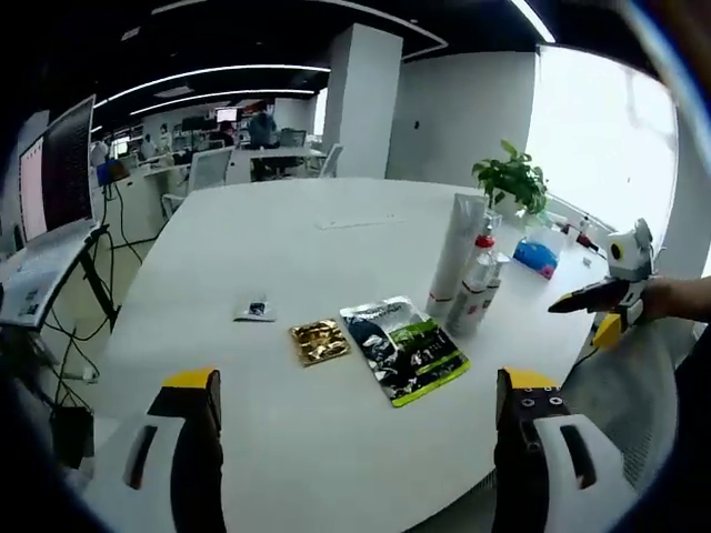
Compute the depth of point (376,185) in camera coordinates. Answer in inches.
42 in

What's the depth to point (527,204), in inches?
34 in

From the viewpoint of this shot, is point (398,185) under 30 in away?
No

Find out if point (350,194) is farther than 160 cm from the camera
No

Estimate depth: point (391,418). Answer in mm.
205 mm

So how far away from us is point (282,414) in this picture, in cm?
19 cm

